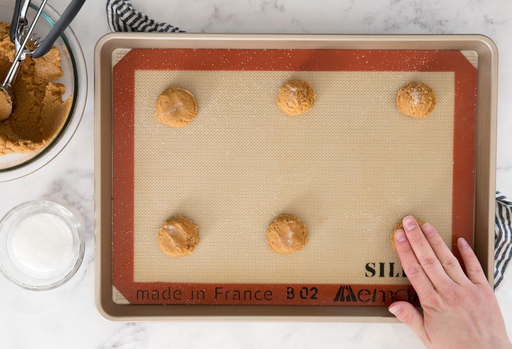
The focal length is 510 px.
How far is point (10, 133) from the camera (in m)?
0.554
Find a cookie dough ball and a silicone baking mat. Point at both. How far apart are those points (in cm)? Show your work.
Cookie dough ball: pixel (175, 107), depth ≈ 57.4 cm
Silicone baking mat: pixel (287, 172), depth ≈ 59.6 cm
Offset across the image ≈ 14.7 cm
Depth offset = 59.6 - 57.4 = 2.2 cm
Straight-line distance = sqrt(offset across the image^2 + depth offset^2) = sqrt(14.7^2 + 2.2^2) = 14.9 cm
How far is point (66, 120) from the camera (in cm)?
56.9
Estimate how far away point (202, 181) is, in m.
0.596
